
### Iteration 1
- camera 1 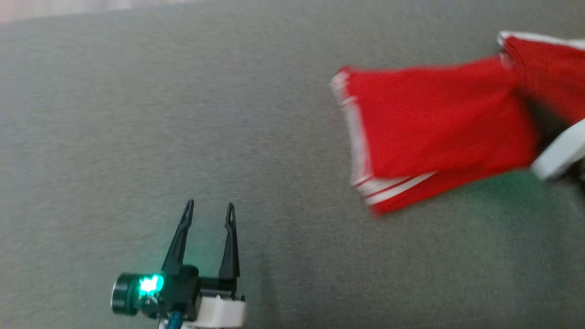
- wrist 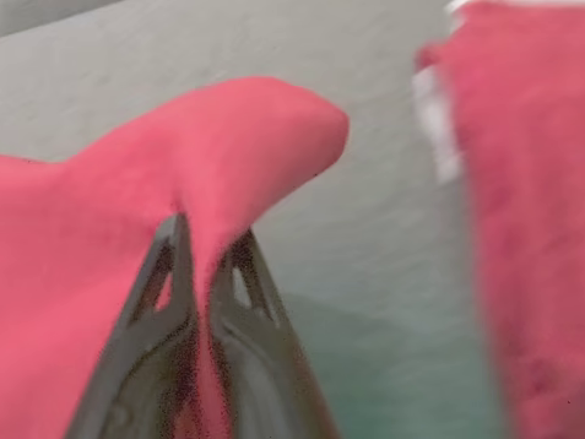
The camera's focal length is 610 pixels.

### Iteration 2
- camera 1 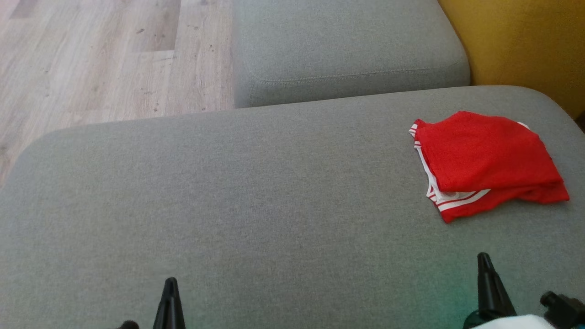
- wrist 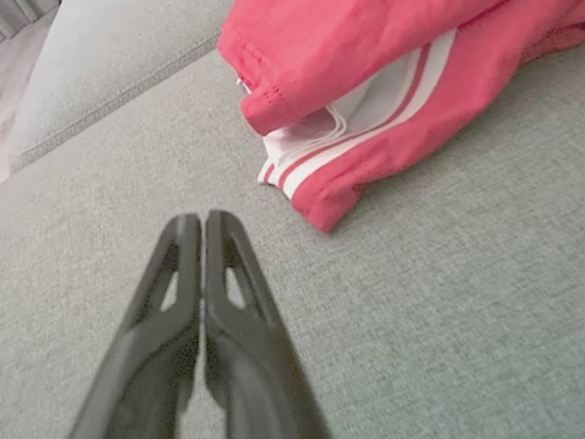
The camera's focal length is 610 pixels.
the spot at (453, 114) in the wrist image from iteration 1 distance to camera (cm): 16
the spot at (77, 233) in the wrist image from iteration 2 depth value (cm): 31
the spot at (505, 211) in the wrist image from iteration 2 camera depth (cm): 21
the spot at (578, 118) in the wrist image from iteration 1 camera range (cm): 15
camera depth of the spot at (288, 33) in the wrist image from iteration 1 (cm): 27
